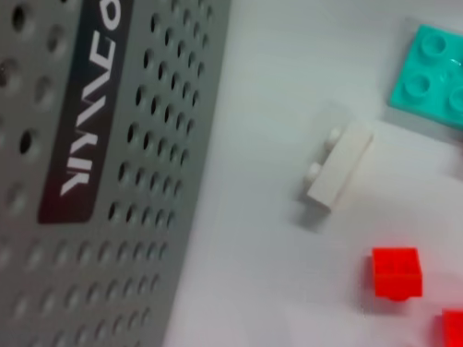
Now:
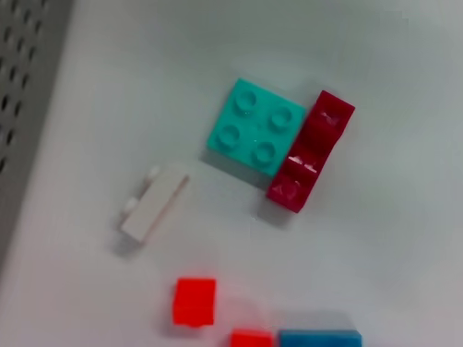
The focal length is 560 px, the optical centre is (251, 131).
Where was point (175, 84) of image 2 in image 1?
[346, 40]
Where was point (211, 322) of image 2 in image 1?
[419, 294]
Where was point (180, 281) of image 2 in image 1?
[375, 250]
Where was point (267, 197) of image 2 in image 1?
out of view
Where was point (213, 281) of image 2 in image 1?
[414, 250]
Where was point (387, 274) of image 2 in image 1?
out of view
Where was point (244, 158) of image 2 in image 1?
[437, 110]
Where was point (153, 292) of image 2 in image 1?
[345, 264]
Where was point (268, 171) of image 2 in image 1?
out of view
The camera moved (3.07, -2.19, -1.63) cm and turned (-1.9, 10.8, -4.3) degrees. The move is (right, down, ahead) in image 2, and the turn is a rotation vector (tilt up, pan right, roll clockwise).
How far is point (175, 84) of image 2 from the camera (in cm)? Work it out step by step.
Same point in image 1: (346, 40)
Lens distortion: small
Without the rotation = (346, 40) rotated by (1.9, -10.8, 4.3) degrees = (247, 26)
Disparity in x = 247 - 175 = 72 px
Pixels from centre = 247 - 251 = -4 px
Depth = (focal length * move right - pixels from centre * move ahead) / disparity = (560 * 3.07 - (-4) * (-1.63)) / 72 = (1719.2 - 6.52) / 72 = 1712.68 / 72 = 23.8 cm
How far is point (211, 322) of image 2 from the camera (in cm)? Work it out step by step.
Same point in image 1: (419, 294)
Lens distortion: small
Without the rotation = (419, 294) rotated by (1.9, -10.8, 4.3) degrees = (297, 276)
Disparity in x = 297 - 211 = 86 px
Pixels from centre = 297 - 251 = 46 px
Depth = (focal length * move right - pixels from centre * move ahead) / disparity = (560 * 3.07 - 46 * (-1.63)) / 86 = (1719.2 - (-74.98)) / 86 = 1794.18 / 86 = 20.9 cm
